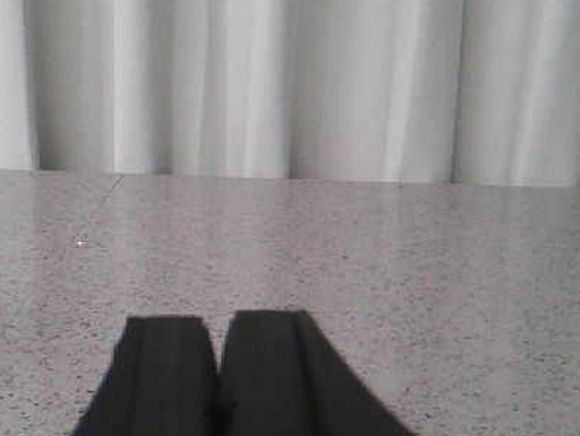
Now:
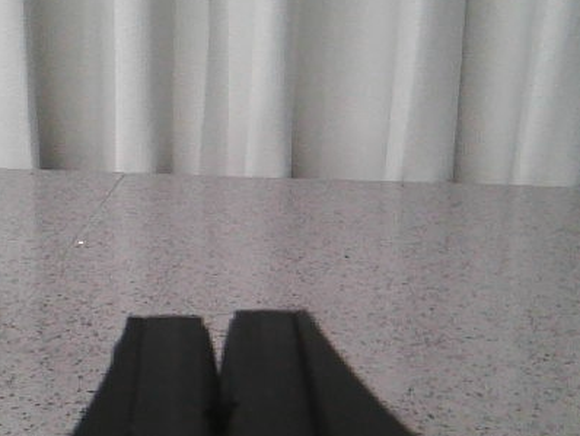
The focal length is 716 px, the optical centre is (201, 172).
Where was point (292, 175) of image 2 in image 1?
[290, 176]
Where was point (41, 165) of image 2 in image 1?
[40, 166]
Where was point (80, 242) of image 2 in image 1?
[79, 243]
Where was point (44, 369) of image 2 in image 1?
[43, 369]
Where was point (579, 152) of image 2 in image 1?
[576, 153]
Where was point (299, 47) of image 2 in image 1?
[298, 48]
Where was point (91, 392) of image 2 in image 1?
[90, 392]
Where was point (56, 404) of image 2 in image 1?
[54, 404]
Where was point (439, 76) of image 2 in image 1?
[437, 77]
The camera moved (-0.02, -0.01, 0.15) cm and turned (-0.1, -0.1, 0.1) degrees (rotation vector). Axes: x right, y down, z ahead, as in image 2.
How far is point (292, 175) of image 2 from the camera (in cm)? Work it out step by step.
Match in image 1: (290, 176)
Lens distortion: small
With the camera's turn undone = (290, 176) rotated by (0.1, 0.1, -0.1) degrees = (291, 175)
Parallax in x = 291 - 292 = -1 px, too small to triangulate
Depth: about 76.3 cm
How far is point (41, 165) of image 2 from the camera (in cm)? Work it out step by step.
Match in image 1: (40, 166)
Lens distortion: small
With the camera's turn undone = (40, 166) rotated by (0.1, 0.1, -0.1) degrees = (41, 165)
Parallax in x = 41 - 41 = 0 px, too small to triangulate
Depth: about 78.4 cm
